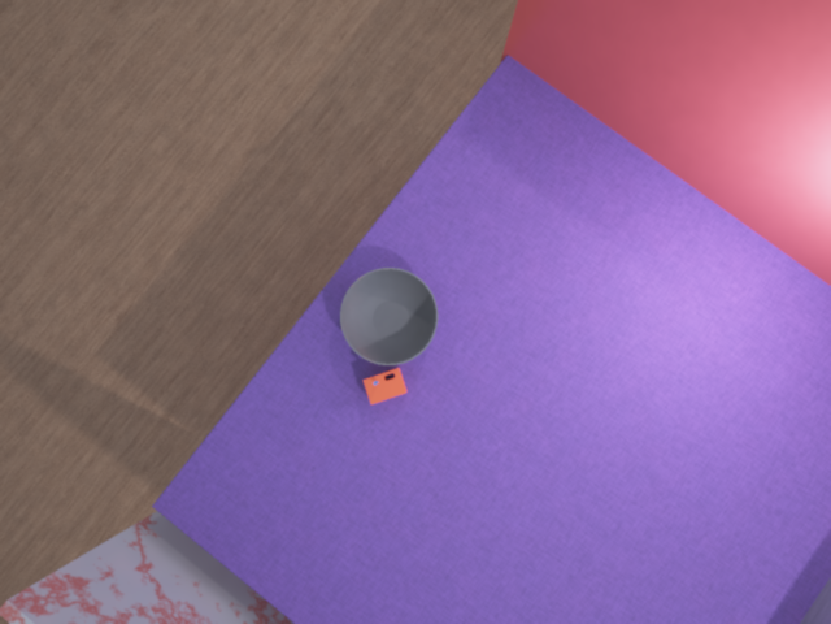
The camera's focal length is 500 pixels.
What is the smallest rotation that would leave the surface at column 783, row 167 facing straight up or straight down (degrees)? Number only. 90
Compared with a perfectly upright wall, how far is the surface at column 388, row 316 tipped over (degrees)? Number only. 90
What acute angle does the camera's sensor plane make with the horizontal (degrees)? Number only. 5
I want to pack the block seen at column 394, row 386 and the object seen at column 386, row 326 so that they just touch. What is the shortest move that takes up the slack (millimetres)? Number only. 10
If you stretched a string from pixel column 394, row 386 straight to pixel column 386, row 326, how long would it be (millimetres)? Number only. 123
